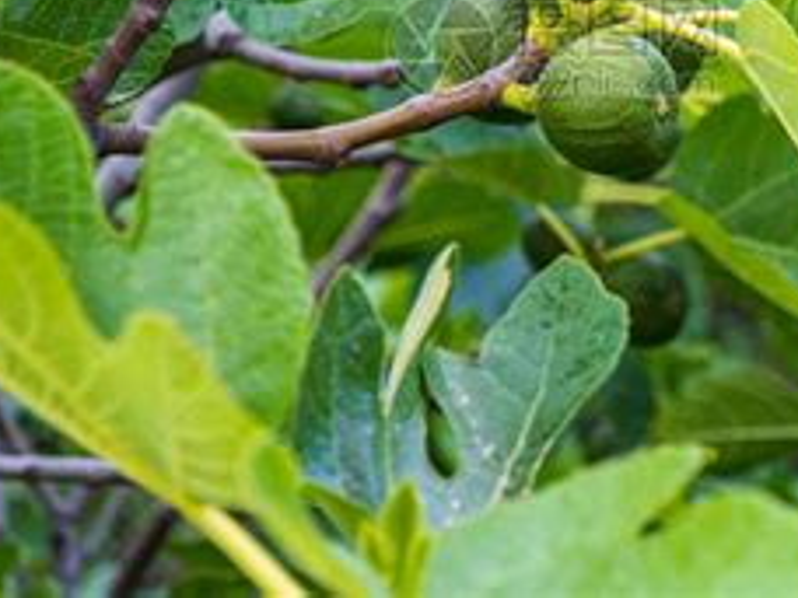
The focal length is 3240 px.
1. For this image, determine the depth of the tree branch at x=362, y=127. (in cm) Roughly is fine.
about 83 centimeters
